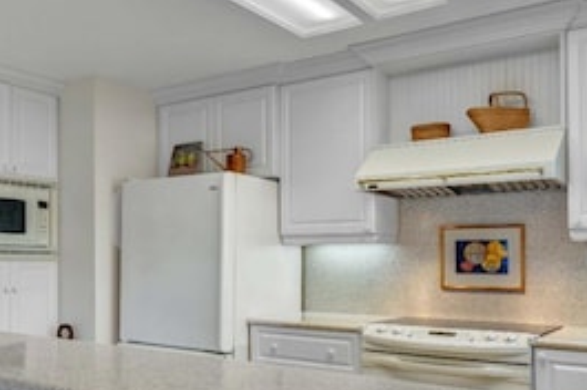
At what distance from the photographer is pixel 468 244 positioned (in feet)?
12.5

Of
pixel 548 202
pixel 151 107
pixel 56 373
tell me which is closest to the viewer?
pixel 56 373

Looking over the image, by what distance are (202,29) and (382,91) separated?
1.13m

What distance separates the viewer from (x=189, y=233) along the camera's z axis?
12.7ft

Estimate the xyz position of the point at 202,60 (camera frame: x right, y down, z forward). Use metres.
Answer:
(-0.55, -0.78, 4.01)

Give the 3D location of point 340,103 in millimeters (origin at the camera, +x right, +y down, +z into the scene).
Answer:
(249, -517, 4033)

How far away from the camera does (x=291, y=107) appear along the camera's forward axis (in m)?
4.19

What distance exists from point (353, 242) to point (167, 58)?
1.51 m

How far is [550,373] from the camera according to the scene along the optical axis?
2.94 m

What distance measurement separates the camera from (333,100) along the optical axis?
406 cm

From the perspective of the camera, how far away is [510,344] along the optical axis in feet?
9.90

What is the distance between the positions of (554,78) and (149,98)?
2.50 m

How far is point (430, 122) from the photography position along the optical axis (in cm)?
395

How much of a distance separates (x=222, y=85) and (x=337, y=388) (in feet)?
11.9

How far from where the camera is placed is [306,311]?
4.32 m

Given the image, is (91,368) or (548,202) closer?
(91,368)

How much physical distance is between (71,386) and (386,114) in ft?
11.0

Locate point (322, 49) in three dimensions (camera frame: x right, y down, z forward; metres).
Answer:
(0.14, -0.79, 3.90)

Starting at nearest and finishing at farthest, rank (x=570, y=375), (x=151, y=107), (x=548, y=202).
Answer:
1. (x=570, y=375)
2. (x=548, y=202)
3. (x=151, y=107)

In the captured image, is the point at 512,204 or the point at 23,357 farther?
the point at 512,204

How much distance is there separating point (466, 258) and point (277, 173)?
1212 millimetres

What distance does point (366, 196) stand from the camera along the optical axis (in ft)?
12.6

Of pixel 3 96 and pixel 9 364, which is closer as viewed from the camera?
pixel 9 364
